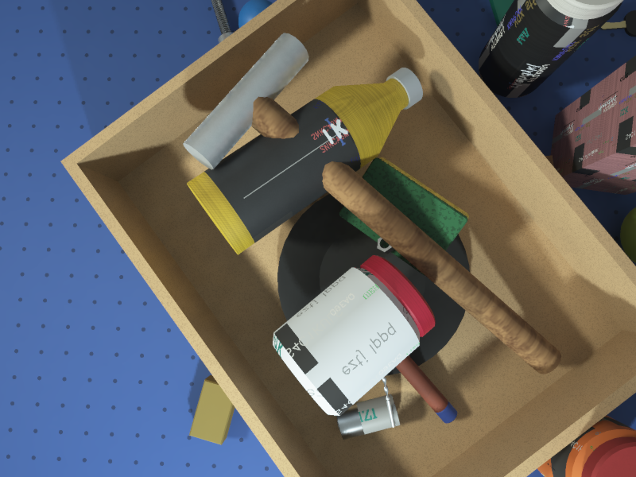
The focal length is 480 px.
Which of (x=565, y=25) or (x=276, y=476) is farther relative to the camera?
(x=276, y=476)

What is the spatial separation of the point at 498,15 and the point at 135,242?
1.246 ft

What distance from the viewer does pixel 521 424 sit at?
15.58 inches

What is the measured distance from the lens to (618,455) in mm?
320

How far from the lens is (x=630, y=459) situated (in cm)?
32.0

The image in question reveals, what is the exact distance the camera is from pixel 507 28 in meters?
0.368

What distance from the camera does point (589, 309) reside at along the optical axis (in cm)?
42.5

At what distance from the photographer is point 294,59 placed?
348mm

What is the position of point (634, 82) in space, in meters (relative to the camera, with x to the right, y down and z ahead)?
(0.209, -0.104, 0.320)

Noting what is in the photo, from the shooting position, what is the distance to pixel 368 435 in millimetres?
424

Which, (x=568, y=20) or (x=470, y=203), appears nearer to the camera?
(x=568, y=20)

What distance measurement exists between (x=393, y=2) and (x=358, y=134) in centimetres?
12.9

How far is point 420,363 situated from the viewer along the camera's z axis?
41.3 centimetres

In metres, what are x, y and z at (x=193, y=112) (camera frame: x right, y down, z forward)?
(-0.111, -0.113, 0.432)

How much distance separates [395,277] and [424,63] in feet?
0.658

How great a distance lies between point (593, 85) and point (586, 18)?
0.514 ft

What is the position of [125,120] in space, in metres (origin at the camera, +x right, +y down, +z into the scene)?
(-0.152, -0.093, 0.382)

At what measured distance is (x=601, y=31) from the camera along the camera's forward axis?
44.8cm

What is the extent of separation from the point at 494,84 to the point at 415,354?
0.248 meters

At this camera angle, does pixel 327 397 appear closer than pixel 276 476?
Yes

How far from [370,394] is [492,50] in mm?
313
